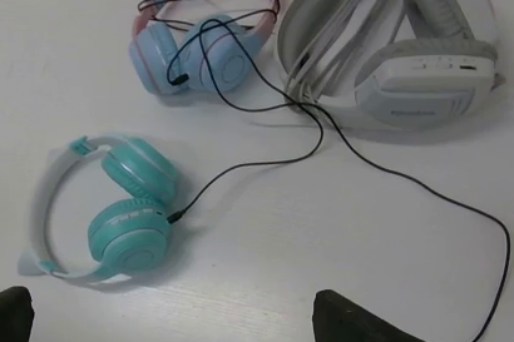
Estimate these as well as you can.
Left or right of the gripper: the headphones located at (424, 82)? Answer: right
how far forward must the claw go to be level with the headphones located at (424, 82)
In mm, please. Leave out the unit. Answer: 287
